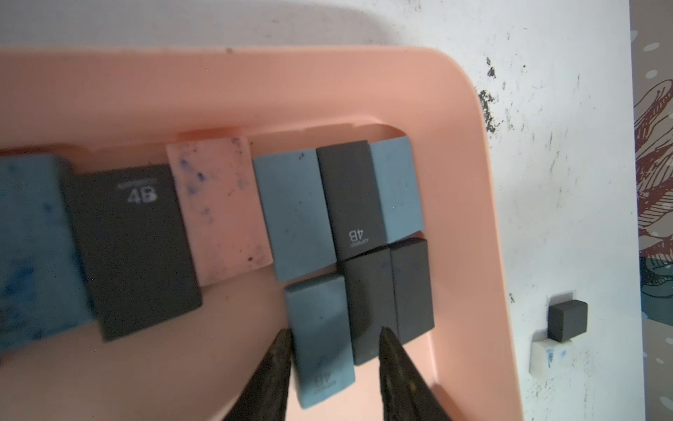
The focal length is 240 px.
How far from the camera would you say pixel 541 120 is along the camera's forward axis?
188 mm

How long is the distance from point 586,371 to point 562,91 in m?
0.250

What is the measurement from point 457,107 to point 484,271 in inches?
2.60

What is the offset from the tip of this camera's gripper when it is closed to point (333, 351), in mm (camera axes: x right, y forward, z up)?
(-1, 1, -5)

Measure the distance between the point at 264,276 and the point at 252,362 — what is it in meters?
0.031

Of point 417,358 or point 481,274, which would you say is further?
point 417,358

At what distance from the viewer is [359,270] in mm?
103

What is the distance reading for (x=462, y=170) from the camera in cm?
10.1

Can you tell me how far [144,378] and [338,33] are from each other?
0.482 ft

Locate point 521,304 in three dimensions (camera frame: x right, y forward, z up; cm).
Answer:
(14.2, 18.0, -7.0)

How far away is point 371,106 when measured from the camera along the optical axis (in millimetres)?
102

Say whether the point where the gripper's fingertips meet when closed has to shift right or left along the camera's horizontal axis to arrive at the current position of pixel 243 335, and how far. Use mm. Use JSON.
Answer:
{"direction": "left", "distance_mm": 35}

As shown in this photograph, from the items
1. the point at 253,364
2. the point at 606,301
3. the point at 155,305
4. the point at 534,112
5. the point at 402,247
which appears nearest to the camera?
the point at 155,305

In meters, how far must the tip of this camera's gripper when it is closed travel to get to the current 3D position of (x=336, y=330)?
0.003

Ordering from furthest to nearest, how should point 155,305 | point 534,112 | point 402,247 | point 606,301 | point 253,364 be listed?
point 606,301 → point 534,112 → point 402,247 → point 253,364 → point 155,305

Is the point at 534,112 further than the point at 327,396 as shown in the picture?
Yes

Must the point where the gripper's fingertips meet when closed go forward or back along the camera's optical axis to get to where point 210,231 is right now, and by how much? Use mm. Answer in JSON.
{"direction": "back", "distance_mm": 17}

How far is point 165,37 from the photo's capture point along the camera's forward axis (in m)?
0.081

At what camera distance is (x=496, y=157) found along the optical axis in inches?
6.45

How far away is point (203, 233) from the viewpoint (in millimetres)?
77

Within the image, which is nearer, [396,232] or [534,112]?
[396,232]

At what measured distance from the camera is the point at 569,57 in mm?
207

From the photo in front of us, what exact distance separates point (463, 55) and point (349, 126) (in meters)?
0.099

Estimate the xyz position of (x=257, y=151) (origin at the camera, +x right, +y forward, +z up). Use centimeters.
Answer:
(-3.0, 9.1, 1.9)

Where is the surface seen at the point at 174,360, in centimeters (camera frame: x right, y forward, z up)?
(-5.5, 8.0, -4.9)

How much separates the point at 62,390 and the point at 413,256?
0.430 feet

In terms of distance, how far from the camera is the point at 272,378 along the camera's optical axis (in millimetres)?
69
